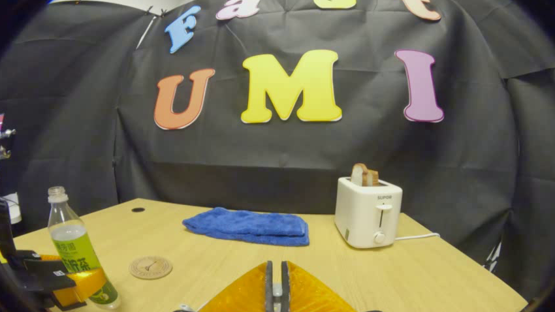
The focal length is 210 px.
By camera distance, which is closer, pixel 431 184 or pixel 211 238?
pixel 211 238

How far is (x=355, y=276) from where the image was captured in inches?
12.42

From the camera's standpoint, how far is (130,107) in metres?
0.884

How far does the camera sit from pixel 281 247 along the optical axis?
46.9 cm

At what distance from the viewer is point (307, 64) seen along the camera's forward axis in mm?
699

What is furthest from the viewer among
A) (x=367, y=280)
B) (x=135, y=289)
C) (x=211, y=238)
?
(x=211, y=238)

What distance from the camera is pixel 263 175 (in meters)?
0.731

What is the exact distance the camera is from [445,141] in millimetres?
552

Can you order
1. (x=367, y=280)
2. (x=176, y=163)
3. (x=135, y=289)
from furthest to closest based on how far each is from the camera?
(x=176, y=163), (x=367, y=280), (x=135, y=289)

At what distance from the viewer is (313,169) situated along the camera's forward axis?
0.686m

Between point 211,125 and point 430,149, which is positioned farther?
point 211,125

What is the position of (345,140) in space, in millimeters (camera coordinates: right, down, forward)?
(222, -60, 661)

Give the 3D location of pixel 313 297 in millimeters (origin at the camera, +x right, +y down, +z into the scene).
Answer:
(19, 85, 86)

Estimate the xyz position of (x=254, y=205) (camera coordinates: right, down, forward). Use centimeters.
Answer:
(-8.6, 20.6, 74.8)

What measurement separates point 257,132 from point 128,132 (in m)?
0.717

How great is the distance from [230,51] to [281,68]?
0.908ft

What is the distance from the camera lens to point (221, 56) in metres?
0.805

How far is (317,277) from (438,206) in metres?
0.568

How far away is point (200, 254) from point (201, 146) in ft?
1.666

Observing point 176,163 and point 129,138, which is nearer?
point 176,163

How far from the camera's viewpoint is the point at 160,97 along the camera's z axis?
871mm

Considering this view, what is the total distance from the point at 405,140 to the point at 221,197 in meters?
0.711

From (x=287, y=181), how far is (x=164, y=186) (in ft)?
1.871
